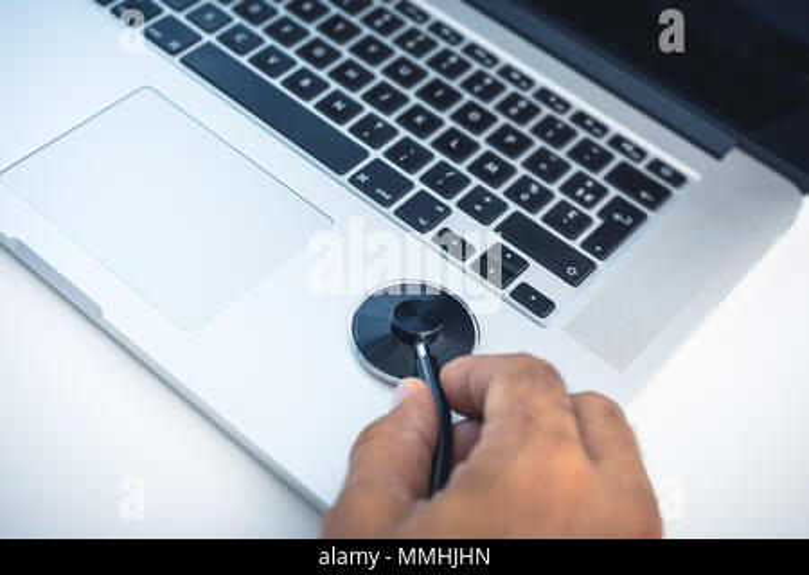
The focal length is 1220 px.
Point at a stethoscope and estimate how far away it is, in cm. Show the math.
Location: (416, 345)
Edge pixels: (398, 283), (444, 484)
Size in the image = √((444 − 398)² + (484 − 283)²) = 206 px
True size ≈ 7.1 cm
Distance from the camera = focal length × true size / size in the image = 1220 × 7.1 / 206 = 42.0 cm
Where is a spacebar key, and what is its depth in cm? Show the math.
Location: (275, 108)
Edge pixels: (191, 53), (356, 164)
Size in the image = √((356 − 191)² + (164 − 53)²) = 199 px
True size ≈ 7.8 cm
Distance from the camera = focal length × true size / size in the image = 1220 × 7.8 / 199 = 47.8 cm
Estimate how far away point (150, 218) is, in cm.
43.9
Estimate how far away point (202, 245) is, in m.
0.43
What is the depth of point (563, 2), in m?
0.50
